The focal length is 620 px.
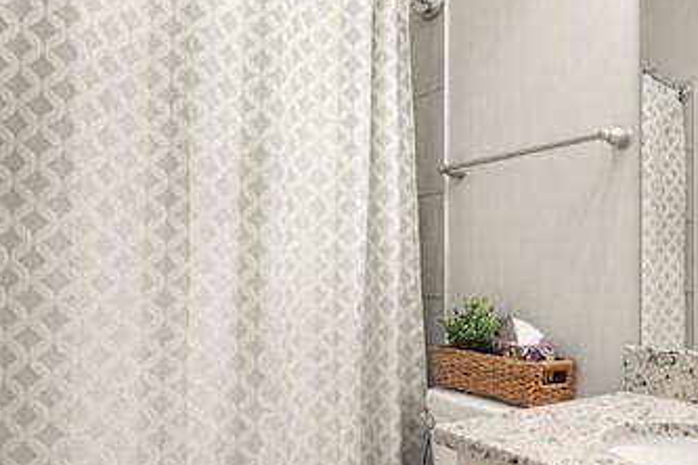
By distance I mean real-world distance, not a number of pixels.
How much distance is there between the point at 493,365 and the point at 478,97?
2.51 ft

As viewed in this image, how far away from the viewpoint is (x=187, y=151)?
5.13 feet

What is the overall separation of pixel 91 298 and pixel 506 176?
1030mm

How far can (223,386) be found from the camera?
154 centimetres

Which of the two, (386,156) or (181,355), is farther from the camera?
(386,156)

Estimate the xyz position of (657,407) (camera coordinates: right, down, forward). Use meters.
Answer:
(0.57, 0.32, 1.05)

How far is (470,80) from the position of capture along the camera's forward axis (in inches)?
70.2

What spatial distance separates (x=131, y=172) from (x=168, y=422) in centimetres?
58

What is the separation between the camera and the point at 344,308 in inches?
67.3

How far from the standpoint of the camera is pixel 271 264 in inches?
63.2

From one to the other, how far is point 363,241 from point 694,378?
0.94 meters

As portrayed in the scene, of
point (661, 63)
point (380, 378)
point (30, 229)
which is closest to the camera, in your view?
point (661, 63)

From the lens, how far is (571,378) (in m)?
1.37

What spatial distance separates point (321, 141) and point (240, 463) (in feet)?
2.81

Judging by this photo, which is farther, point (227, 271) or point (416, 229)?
point (416, 229)

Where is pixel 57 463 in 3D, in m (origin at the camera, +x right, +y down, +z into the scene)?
(-0.61, 0.50, 1.40)

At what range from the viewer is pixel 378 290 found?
1786mm

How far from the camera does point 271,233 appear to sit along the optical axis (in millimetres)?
1616

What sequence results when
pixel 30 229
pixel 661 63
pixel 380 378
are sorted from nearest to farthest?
pixel 661 63 < pixel 30 229 < pixel 380 378

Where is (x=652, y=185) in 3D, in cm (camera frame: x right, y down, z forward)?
(64, -10, 123)

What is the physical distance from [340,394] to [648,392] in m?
0.83

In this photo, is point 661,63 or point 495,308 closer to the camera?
point 661,63

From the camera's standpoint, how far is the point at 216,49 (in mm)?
1610
